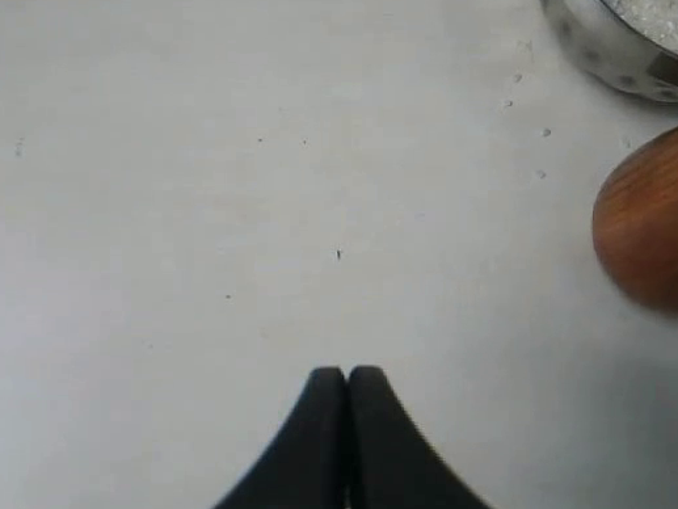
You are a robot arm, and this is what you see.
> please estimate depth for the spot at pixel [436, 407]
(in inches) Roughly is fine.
10 inches
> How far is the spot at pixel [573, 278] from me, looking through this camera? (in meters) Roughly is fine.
0.29 meters
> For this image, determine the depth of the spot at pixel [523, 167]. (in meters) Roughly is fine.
0.30 meters
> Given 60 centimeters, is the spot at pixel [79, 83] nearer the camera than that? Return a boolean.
True
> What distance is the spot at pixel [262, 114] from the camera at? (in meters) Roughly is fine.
0.29 meters
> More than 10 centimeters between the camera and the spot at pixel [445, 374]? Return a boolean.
True
